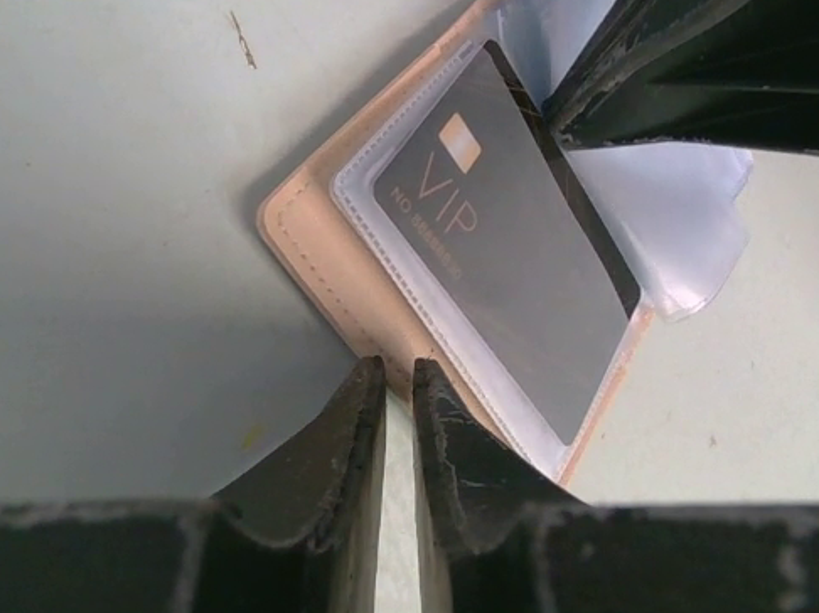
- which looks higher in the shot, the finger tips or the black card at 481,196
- the black card at 481,196
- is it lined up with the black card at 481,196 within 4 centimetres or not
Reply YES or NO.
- YES
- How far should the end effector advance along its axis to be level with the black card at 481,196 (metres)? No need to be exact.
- 0.04 metres
